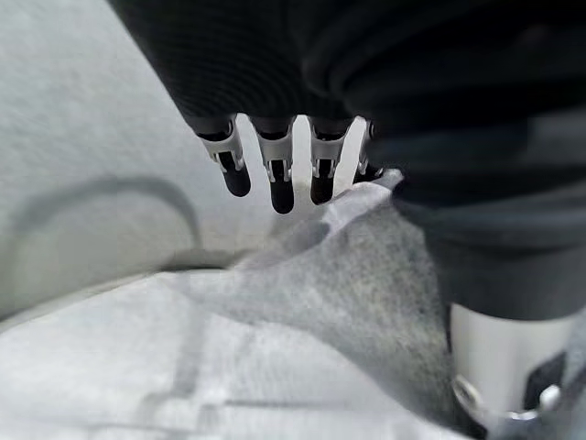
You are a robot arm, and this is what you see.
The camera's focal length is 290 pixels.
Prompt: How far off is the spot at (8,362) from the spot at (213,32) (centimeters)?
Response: 20.5 centimetres

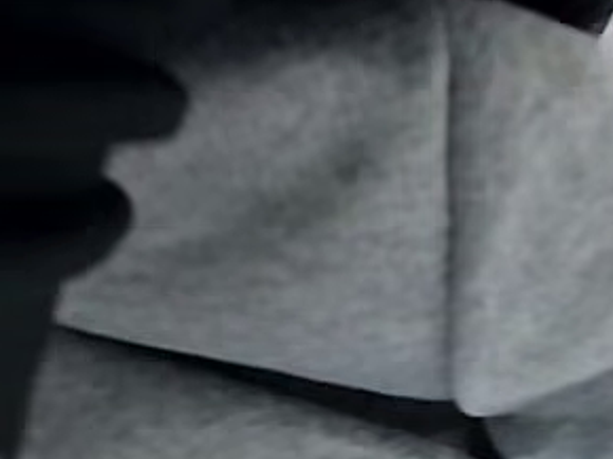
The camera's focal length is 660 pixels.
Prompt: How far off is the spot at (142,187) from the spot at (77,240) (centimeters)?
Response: 2.6 centimetres

